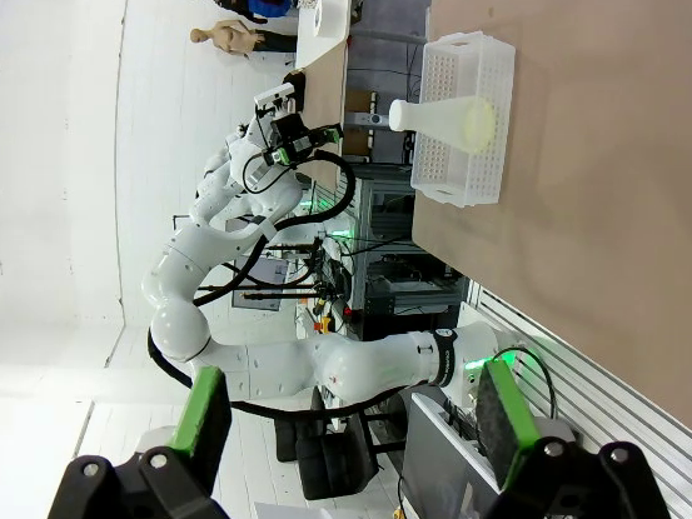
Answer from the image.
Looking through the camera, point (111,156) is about 4.26m away.
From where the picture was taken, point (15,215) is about 3.98m away.
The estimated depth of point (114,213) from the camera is 4.41m.
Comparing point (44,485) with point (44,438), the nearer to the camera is point (44,485).
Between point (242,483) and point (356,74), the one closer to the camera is point (242,483).
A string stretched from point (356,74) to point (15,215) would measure 3.88m.
